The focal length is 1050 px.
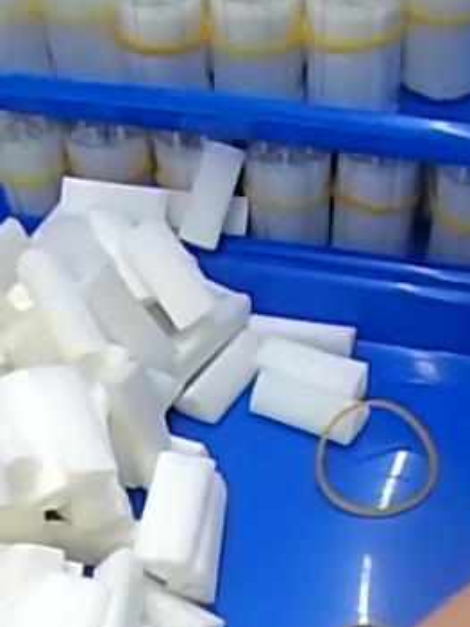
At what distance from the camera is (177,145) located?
18.68 inches

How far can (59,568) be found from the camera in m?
0.327

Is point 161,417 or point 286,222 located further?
point 286,222

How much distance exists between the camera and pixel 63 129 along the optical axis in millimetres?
486

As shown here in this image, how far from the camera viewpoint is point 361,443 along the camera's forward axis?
1.335ft

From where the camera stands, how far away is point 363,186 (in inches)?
18.46

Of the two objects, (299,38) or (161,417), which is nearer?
(161,417)

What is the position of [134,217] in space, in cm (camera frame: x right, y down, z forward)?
(-4.3, -4.1, 45.4)

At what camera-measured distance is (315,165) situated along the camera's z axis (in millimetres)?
462

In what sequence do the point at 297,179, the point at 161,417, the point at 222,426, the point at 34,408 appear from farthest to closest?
the point at 297,179 > the point at 222,426 > the point at 161,417 > the point at 34,408

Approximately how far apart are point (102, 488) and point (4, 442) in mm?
37

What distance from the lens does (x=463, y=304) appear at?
0.443 meters

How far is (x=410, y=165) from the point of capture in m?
0.454

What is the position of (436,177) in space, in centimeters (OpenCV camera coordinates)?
(8.7, -5.8, 45.4)

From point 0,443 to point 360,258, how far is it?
200 millimetres

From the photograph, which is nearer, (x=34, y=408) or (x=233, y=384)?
(x=34, y=408)

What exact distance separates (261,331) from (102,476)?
129 mm

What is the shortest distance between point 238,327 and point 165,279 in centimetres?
3.9

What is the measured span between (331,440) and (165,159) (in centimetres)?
15.9

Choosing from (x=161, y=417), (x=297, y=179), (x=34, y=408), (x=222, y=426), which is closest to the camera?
(x=34, y=408)

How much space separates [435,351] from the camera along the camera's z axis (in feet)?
1.466

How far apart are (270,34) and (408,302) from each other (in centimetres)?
12.5

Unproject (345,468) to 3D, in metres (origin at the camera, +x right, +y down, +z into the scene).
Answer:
(0.043, 0.060, 0.404)
